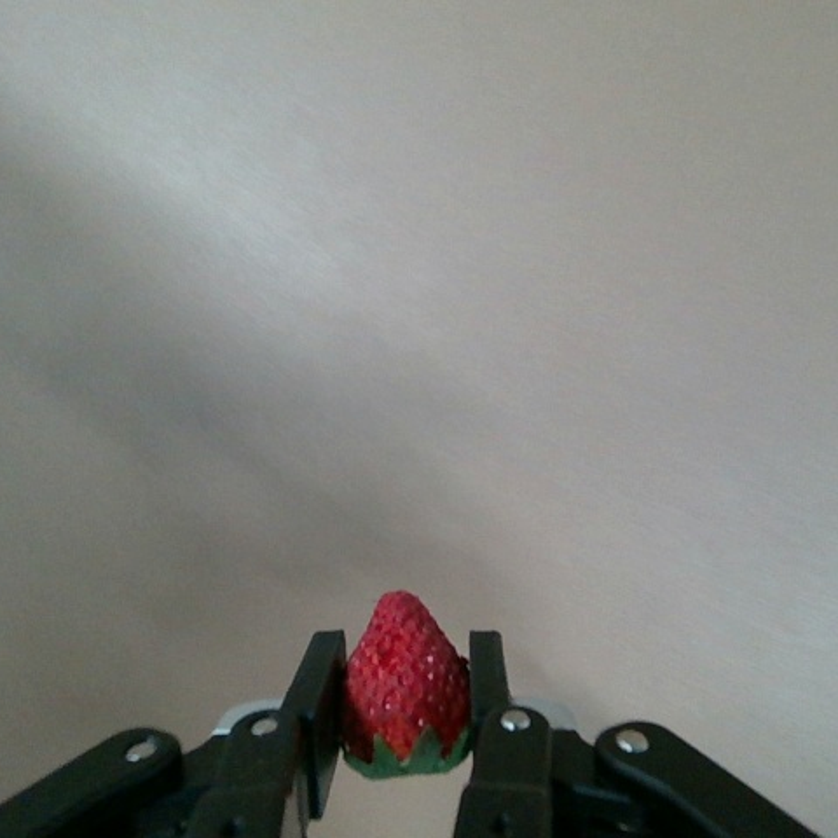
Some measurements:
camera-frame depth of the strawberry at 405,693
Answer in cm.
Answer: I'd say 13 cm.
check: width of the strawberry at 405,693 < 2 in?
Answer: yes
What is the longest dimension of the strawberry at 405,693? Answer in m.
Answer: I'd guess 0.04 m.
